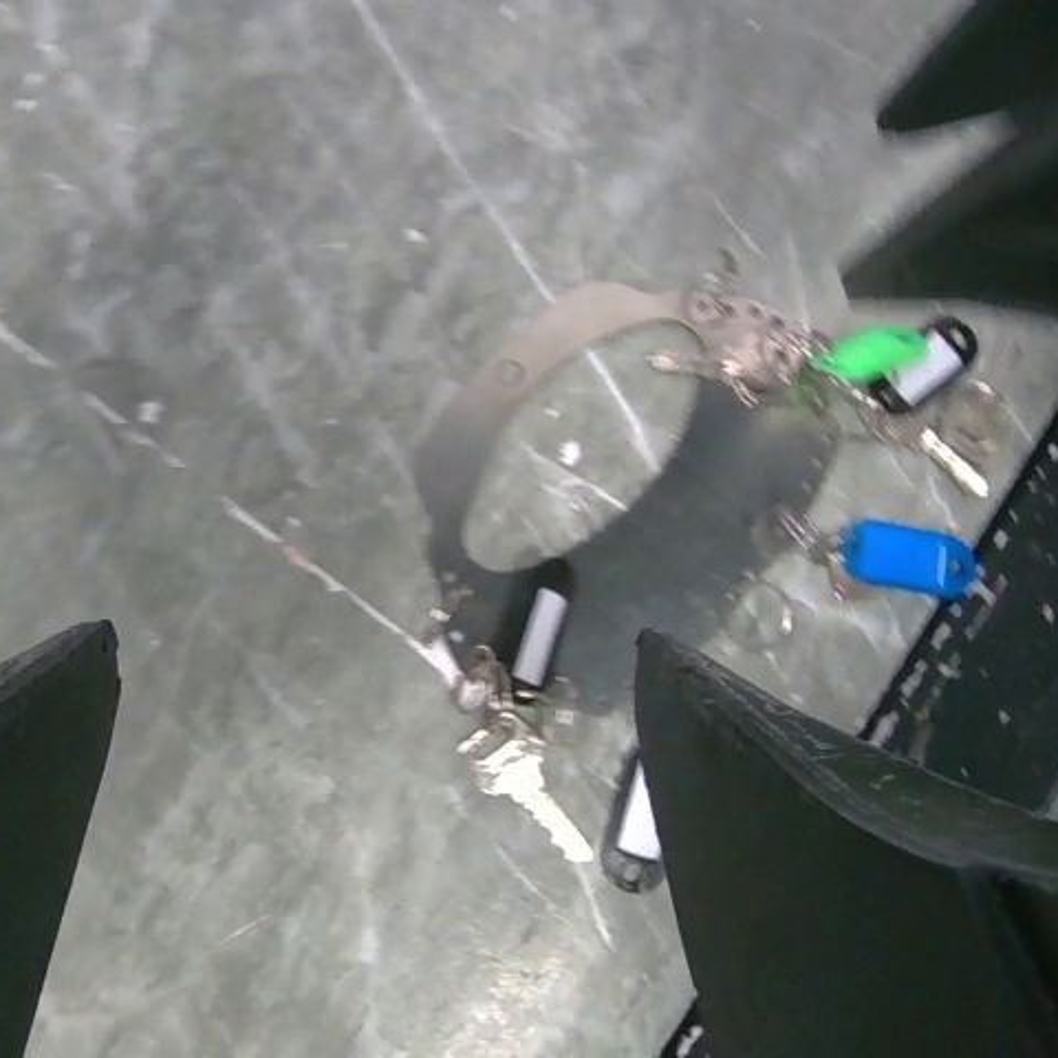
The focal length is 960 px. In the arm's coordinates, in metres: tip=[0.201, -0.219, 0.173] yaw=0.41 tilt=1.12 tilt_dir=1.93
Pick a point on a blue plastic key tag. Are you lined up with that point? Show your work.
Blue plastic key tag: pixel (898, 556)
Spot straight below the gripper: (348, 702)
Error right in the picture ≈ 0.187 m
Error up in the picture ≈ 0.051 m
Picture right, in the arm's axes = (cos(yaw), sin(yaw)) = (cos(0.41), sin(0.41)) = (0.917, 0.399)
Picture up, in the arm's axes = (-sin(yaw), cos(yaw)) = (-0.399, 0.917)
Move = error right · picture right + error up · picture up = 0.187 · (0.917, 0.399) + 0.051 · (-0.399, 0.917) = (0.151, 0.121) m
Target = tip + move = (0.201, -0.219) + (0.151, 0.121) = (0.352, -0.098) m
Length of the move = √(0.151² + 0.121²) = 0.193 m
Lined up (within 0.02 m)? 0.193 ≥ 0.02, so no
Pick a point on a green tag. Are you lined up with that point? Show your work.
Green tag: pixel (878, 351)
Spot straight below the gripper: (348, 702)
Error right in the picture ≈ 0.180 m
Error up in the picture ≈ 0.120 m
Picture right, in the arm's axes = (cos(yaw), sin(yaw)) = (cos(0.41), sin(0.41)) = (0.917, 0.399)
Picture up, in the arm's axes = (-sin(yaw), cos(yaw)) = (-0.399, 0.917)
Move = error right · picture right + error up · picture up = 0.180 · (0.917, 0.399) + 0.120 · (-0.399, 0.917) = (0.117, 0.182) m
Target = tip + move = (0.201, -0.219) + (0.117, 0.182) = (0.318, -0.037) m
Length of the move = √(0.117² + 0.182²) = 0.216 m
Lined up (within 0.02 m)? 0.216 ≥ 0.02, so no
